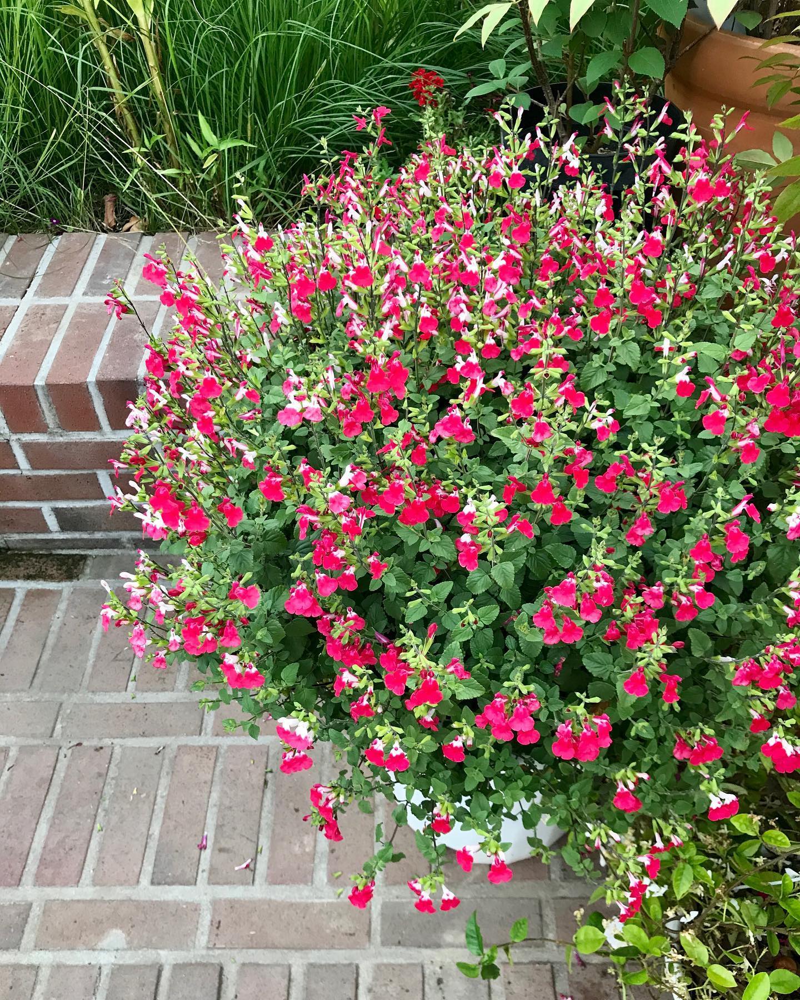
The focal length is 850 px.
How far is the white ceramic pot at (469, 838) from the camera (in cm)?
172.8
